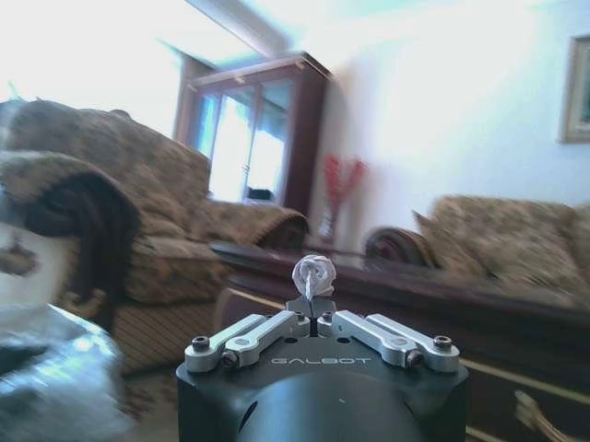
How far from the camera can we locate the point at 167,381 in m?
1.200

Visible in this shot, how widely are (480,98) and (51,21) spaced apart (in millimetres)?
3464

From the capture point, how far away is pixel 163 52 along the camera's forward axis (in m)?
3.779

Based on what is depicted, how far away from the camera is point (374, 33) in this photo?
307.3 centimetres

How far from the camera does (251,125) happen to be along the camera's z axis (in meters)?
3.255

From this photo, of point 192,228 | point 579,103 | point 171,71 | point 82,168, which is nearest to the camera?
point 82,168

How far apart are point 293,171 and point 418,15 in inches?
62.67

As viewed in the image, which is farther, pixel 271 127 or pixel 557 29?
pixel 271 127

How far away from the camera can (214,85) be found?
12.075 feet

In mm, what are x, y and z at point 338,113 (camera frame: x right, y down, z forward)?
(429, -979, 3200)

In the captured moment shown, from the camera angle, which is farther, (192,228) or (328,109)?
(328,109)

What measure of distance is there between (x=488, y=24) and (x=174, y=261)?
8.875ft

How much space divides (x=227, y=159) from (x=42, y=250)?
2.640 m

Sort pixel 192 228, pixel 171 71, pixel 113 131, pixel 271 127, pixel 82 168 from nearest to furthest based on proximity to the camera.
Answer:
pixel 82 168 → pixel 113 131 → pixel 192 228 → pixel 271 127 → pixel 171 71

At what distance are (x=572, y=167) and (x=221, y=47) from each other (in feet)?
10.222

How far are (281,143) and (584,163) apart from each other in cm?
206.0

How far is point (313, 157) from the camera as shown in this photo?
3217 mm

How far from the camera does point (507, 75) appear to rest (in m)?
2.401

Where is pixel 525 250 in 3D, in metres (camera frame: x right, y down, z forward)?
(1.170, 0.136, 1.784)

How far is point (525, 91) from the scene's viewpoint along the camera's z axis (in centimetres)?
232.5

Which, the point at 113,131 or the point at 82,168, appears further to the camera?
the point at 113,131

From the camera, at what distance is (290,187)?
9.889 feet

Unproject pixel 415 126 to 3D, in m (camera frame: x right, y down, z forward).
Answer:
(0.956, -0.746, 2.752)
